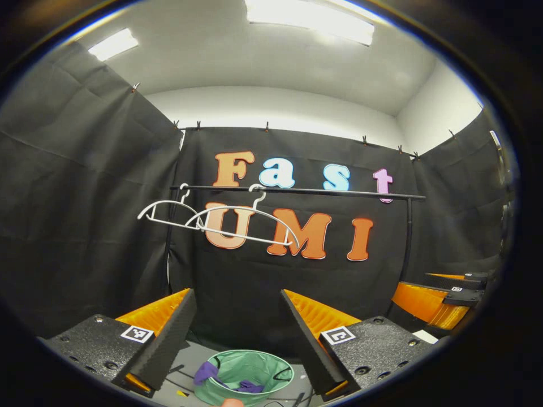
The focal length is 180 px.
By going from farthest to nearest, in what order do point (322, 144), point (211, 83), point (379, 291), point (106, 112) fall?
point (211, 83)
point (322, 144)
point (379, 291)
point (106, 112)

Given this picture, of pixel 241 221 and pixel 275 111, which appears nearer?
pixel 241 221

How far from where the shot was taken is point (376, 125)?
7.029ft

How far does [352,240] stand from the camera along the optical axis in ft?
3.336

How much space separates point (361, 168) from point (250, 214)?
0.847 meters

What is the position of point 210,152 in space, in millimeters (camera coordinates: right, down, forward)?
(-447, -435, 1247)

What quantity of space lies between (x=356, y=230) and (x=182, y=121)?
1680 mm

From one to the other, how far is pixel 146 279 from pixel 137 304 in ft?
0.658

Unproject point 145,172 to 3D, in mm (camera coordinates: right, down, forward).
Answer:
(-755, -221, 892)

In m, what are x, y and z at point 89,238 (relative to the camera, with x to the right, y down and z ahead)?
(-0.769, 0.176, 0.463)

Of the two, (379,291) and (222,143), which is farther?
(222,143)

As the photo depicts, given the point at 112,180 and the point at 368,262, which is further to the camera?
the point at 368,262

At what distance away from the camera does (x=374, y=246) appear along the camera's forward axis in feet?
3.258

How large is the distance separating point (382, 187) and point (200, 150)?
4.481ft

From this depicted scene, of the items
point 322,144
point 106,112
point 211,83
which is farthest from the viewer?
point 211,83

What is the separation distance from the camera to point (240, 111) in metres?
2.198

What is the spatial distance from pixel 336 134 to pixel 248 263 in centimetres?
127.6

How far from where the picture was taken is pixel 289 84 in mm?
2147

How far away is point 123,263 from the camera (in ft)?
2.102

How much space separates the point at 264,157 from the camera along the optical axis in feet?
3.993

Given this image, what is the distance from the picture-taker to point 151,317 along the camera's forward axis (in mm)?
82

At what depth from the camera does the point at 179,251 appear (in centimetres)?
106.4

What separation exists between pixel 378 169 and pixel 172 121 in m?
1.657
